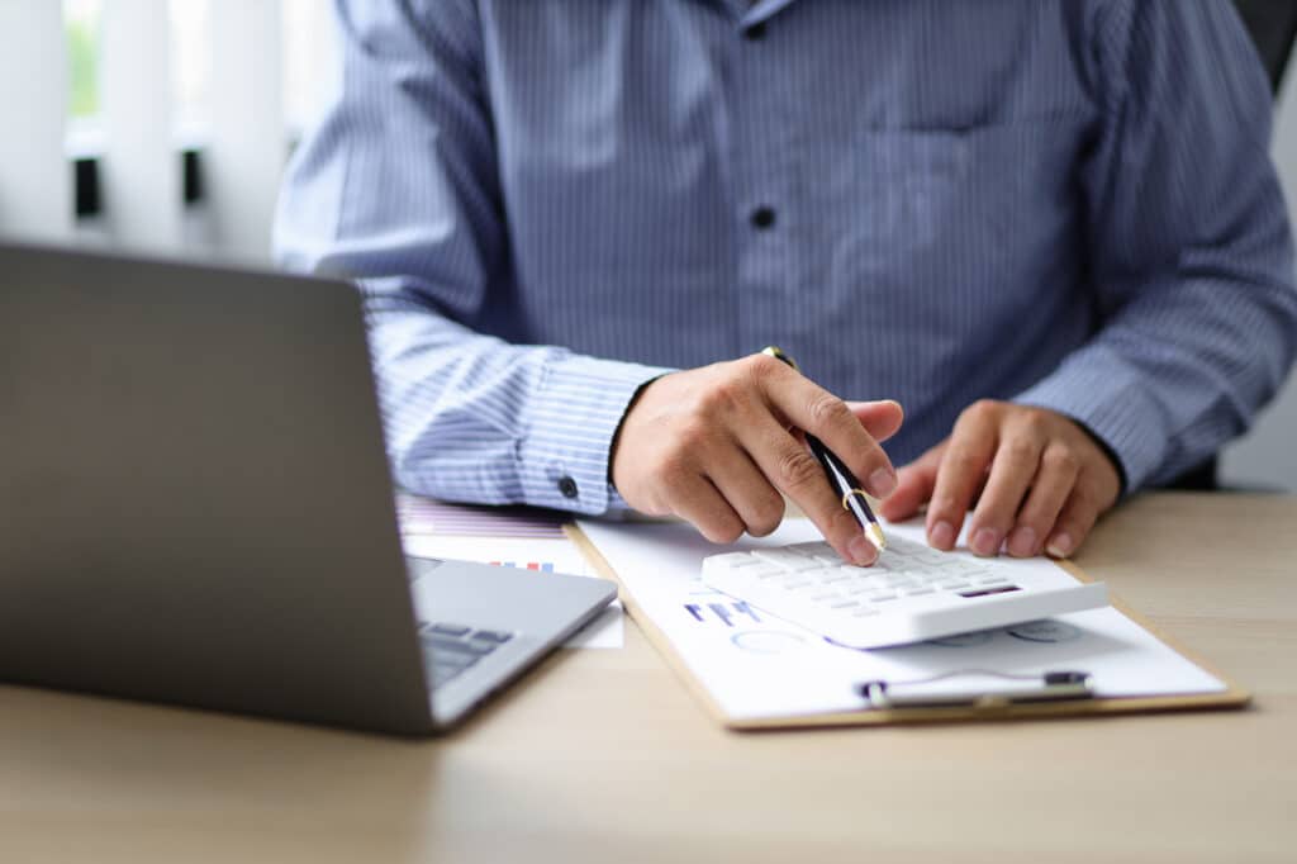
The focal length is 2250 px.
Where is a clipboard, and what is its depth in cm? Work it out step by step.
Location: (937, 711)
Endpoints: (627, 612), (1244, 706)
Apparent size = √((1244 - 627)² + (706 - 612)²) = 624 px
True size ≈ 24.7 cm
Depth = focal length · true size / apparent size = 2250 · 24.7 / 624 = 89.1 cm
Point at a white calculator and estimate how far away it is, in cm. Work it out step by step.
Location: (898, 590)
Endpoints: (703, 579), (1103, 598)
Apparent size = √((1103 - 703)² + (598 - 579)²) = 400 px
True size ≈ 17.4 cm
Depth = focal length · true size / apparent size = 2250 · 17.4 / 400 = 97.9 cm
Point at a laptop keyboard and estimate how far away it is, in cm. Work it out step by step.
Location: (456, 648)
Endpoints: (424, 655), (512, 635)
Apparent size = √((512 - 424)² + (655 - 635)²) = 90 px
True size ≈ 3.7 cm
Depth = focal length · true size / apparent size = 2250 · 3.7 / 90 = 92.5 cm
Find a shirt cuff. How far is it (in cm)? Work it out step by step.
Location: (578, 432)
Endpoints: (549, 506), (603, 361)
Apparent size = √((603 - 549)² + (506 - 361)²) = 155 px
True size ≈ 8.1 cm
Depth = focal length · true size / apparent size = 2250 · 8.1 / 155 = 117.6 cm
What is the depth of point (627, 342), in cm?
145.7
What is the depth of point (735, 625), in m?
0.970
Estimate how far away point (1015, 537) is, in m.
1.105
